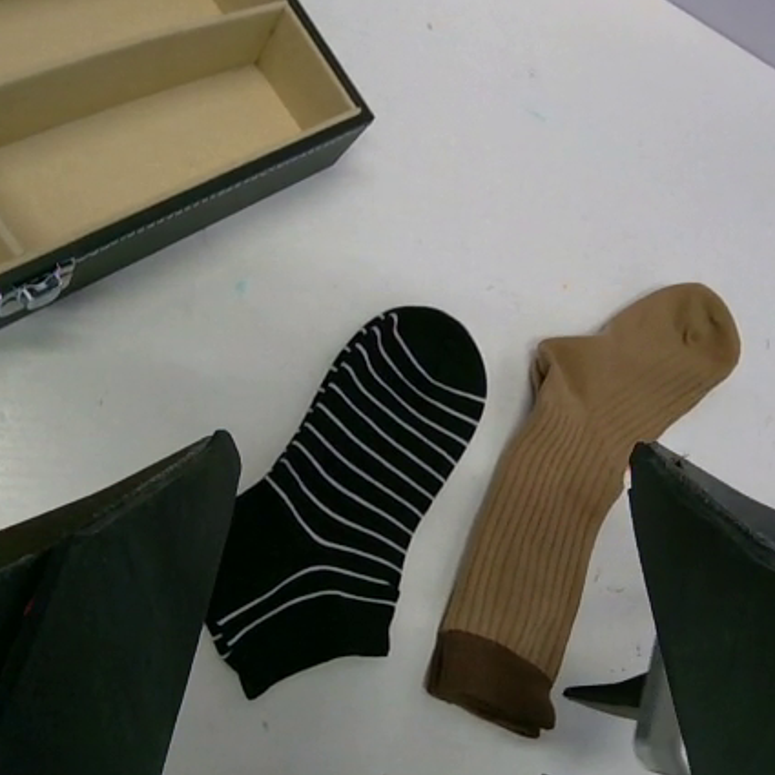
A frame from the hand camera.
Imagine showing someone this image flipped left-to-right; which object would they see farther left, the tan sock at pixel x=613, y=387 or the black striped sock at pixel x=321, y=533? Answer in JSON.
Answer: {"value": "the tan sock"}
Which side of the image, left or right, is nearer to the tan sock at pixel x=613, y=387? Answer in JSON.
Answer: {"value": "right"}
